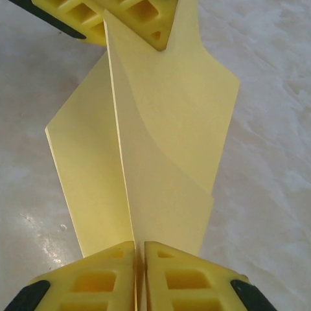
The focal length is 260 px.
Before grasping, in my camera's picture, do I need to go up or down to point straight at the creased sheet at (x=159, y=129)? Up.
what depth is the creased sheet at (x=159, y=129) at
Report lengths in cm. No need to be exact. 12 centimetres.
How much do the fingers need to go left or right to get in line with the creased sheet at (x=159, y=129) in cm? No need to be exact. Right by 1 centimetre.
